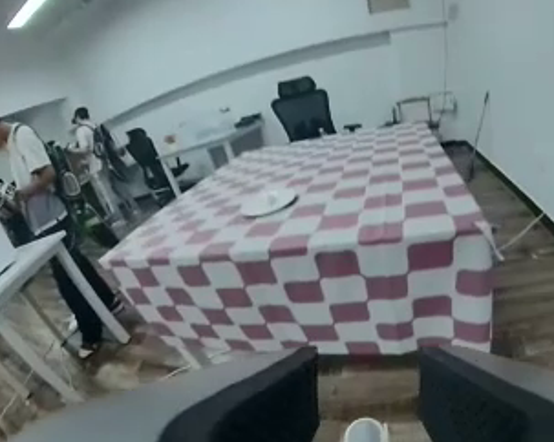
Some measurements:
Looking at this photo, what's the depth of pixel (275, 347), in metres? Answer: 0.742 m
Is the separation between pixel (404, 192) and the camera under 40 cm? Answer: no
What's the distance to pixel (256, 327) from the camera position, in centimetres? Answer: 71.3 cm
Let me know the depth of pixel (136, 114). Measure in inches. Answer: 159.7 in
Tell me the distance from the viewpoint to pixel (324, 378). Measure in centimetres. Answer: 103.1 cm
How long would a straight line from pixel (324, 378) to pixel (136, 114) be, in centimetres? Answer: 440.5 cm
